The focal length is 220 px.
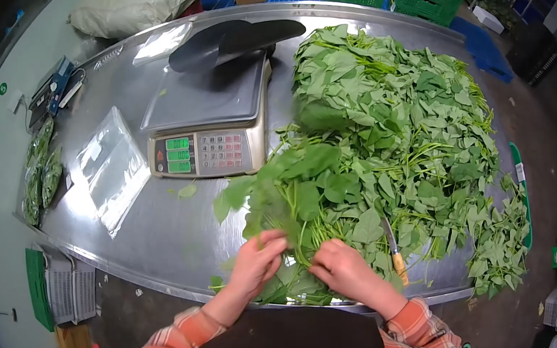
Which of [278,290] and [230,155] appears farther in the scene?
[230,155]

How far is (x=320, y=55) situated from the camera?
43.2cm

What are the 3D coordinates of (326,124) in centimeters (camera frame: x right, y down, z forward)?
(10.0, -10.6, 45.8)

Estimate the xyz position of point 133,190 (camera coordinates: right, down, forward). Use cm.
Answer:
(-44.1, 4.1, 57.1)

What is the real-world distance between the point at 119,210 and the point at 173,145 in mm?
284

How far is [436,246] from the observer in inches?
16.65

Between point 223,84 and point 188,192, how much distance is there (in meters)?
0.29

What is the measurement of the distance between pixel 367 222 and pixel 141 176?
0.63m

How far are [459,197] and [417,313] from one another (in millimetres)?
320

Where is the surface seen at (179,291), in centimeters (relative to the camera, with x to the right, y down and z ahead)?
(-24.0, 27.0, 43.4)

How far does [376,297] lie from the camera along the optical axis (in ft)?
0.89

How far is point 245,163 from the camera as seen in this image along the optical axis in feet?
1.68

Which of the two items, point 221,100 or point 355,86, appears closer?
point 355,86

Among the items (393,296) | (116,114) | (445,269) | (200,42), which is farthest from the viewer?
(116,114)

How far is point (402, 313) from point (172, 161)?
0.60 metres

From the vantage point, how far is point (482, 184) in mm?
357

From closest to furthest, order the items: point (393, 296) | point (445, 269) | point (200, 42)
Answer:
point (393, 296) → point (445, 269) → point (200, 42)

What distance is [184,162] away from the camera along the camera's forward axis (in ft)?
1.76

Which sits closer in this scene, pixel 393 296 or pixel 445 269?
pixel 393 296

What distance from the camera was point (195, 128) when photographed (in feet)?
1.68

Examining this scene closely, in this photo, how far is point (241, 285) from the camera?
0.990 ft

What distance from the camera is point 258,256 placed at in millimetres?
324

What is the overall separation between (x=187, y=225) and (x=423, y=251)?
601 mm
